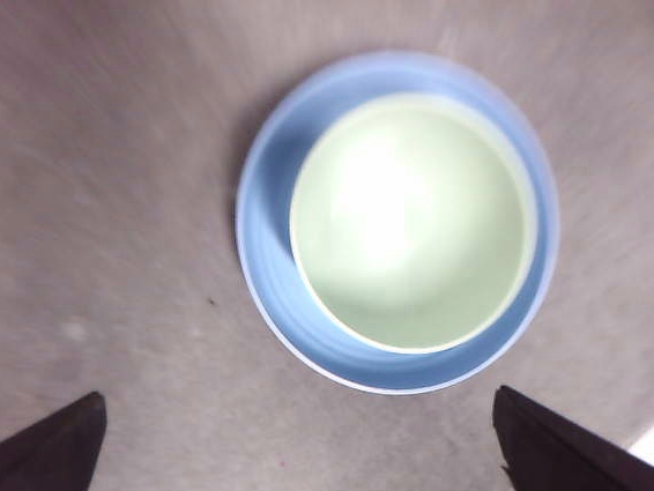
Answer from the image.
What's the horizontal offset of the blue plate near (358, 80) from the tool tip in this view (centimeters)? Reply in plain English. The lateral move that lines the hand up with the blue plate near (358, 80) is 3.4 cm right.
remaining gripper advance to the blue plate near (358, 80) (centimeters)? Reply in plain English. Ignoring sideways offset, the blue plate near (358, 80) is ahead of the fingertips along the gripper's pointing direction by 24.8 cm.
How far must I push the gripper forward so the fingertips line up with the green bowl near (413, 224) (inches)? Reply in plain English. Only counting the approach direction, the green bowl near (413, 224) is forward of the fingertip plane by 9.0 in.
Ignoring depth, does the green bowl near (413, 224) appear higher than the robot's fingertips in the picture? Yep.
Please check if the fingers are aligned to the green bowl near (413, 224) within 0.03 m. Nope
